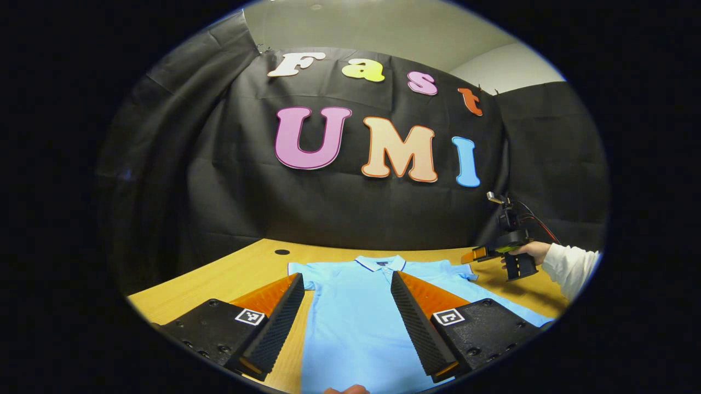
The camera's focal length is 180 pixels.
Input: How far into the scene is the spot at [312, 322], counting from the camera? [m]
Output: The camera is 0.22 meters from the spot at [312, 322].
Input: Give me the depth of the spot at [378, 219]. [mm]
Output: Roughly 673 millimeters from the viewpoint.
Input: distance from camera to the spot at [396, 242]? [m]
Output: It's roughly 0.68 meters from the lens.
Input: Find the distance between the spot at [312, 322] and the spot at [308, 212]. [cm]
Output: roughly 49 centimeters
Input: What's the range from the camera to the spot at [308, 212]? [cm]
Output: 66 centimeters.
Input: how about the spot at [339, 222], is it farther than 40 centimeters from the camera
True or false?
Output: true
